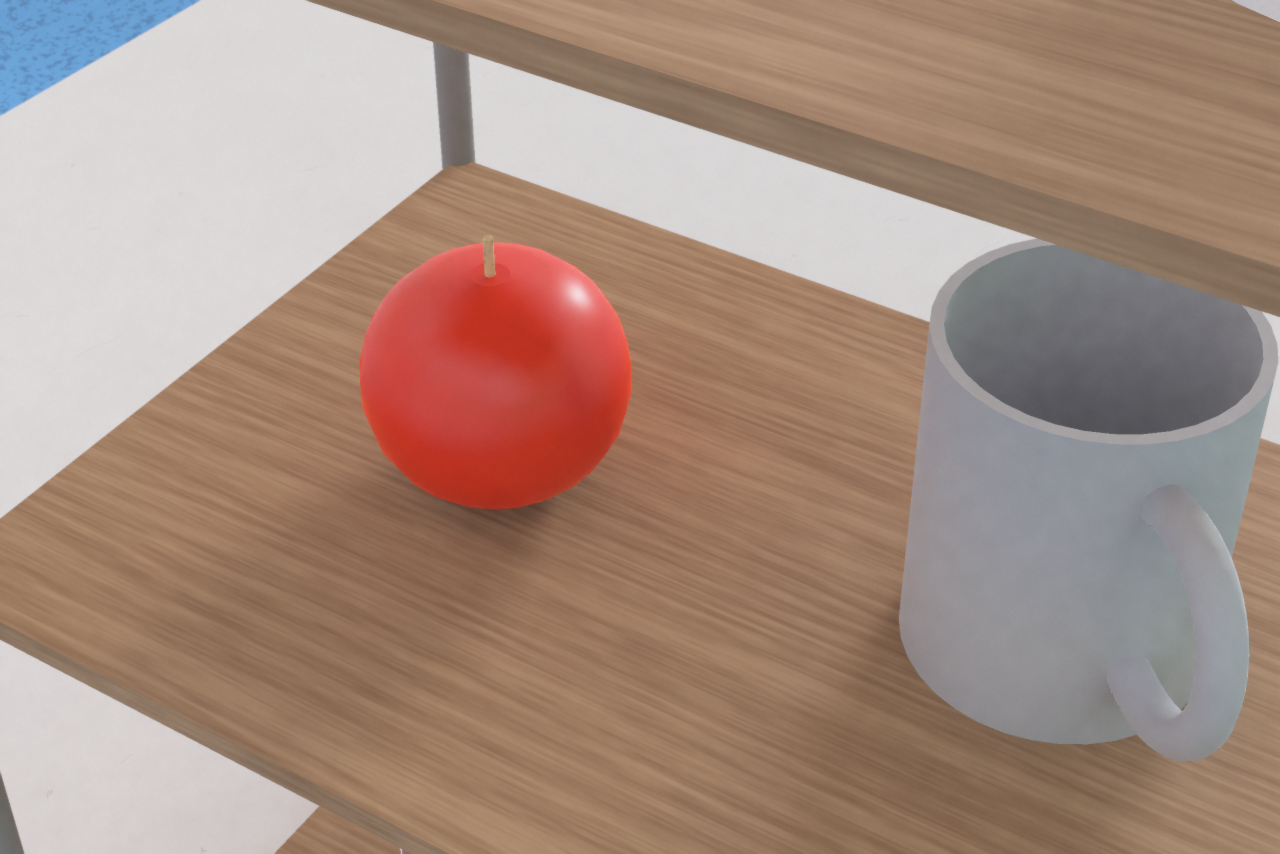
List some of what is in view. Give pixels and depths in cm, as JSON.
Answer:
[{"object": "mug", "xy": [1079, 516], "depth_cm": 42.3}]

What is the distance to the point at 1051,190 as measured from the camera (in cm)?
27.0

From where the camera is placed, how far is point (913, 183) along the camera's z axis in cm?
28.0

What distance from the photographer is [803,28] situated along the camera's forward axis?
0.302 metres

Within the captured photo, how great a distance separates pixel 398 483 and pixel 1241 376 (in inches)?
8.09

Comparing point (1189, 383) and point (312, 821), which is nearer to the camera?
point (1189, 383)

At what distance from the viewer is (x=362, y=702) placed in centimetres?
47.5

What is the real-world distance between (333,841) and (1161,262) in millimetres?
489

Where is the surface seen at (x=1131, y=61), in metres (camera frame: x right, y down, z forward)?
(0.068, -0.050, 0.295)

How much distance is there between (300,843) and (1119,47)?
0.477 meters

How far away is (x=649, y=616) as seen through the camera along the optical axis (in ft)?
1.624

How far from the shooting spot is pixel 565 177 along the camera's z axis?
101.5 cm

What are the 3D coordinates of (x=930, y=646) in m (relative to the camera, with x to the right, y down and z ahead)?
(0.064, 0.048, 0.471)

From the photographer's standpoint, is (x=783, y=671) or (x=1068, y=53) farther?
(x=783, y=671)

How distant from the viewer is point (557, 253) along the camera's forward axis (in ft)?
1.992

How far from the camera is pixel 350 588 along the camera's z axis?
0.503 metres

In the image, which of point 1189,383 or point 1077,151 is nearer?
point 1077,151

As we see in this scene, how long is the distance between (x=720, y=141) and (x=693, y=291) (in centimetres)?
45.8
